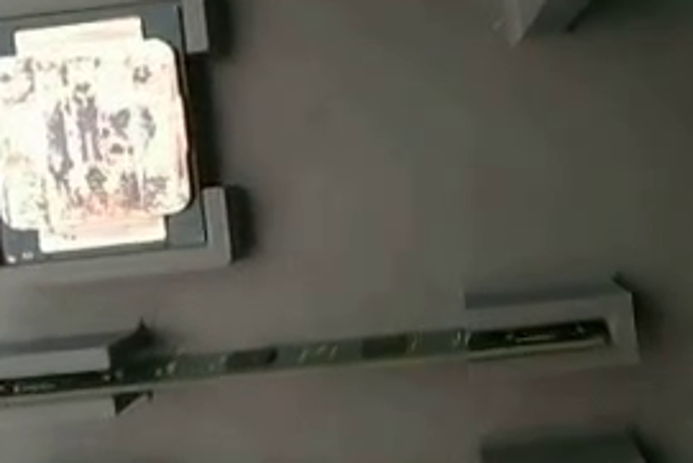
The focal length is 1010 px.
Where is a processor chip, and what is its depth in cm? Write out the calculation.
Pixel: (85, 106)
Endpoints: (76, 23), (100, 247)
Apparent size = sqrt((100 - 76)^2 + (247 - 23)^2) = 225 px
Actual size: about 4.9 cm
Distance from the camera = focal length * actual size / apparent size = 1010 * 4.9 / 225 = 22.0 cm
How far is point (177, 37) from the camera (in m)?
0.219
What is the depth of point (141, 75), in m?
0.218
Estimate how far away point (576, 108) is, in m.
0.229
